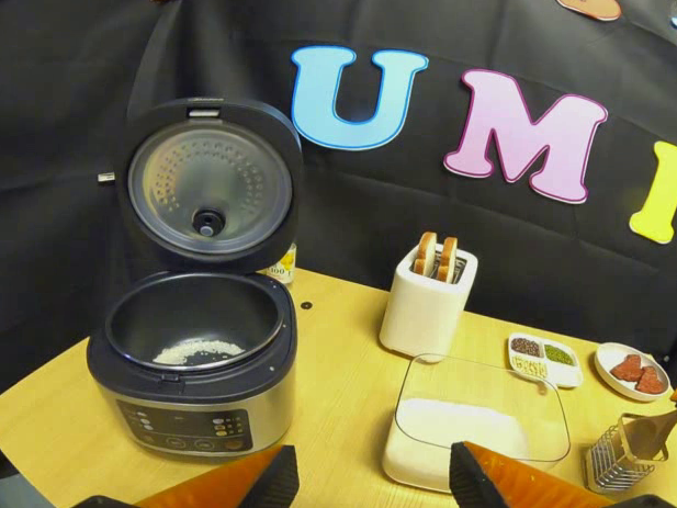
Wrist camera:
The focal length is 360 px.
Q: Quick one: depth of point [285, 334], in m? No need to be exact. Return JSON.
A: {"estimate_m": 0.35}
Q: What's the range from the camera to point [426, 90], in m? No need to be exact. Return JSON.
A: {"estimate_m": 0.69}
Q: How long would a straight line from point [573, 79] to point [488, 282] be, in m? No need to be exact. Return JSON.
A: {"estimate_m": 0.58}
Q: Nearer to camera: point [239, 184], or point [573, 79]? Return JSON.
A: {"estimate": "point [239, 184]"}
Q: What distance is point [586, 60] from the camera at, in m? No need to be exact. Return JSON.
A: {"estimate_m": 0.52}
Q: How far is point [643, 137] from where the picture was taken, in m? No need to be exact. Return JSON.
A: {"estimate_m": 0.54}
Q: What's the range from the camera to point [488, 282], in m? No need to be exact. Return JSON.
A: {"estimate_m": 0.75}
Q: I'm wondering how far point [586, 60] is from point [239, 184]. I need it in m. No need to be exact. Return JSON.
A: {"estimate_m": 0.78}
